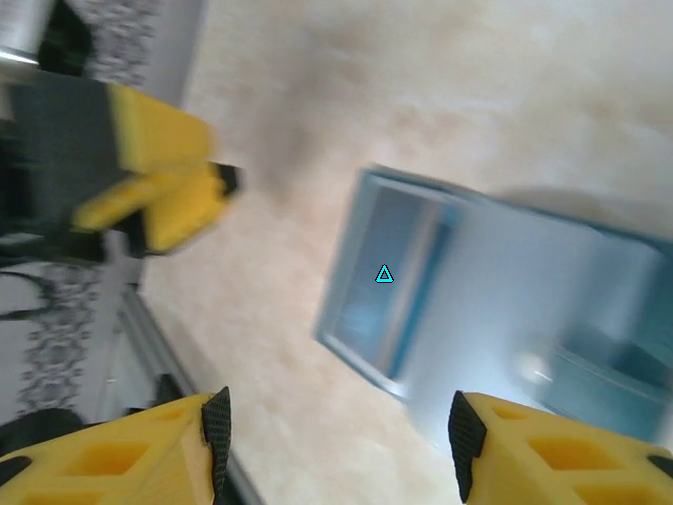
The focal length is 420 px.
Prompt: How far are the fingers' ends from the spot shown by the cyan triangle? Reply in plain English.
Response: About 0.118 meters.

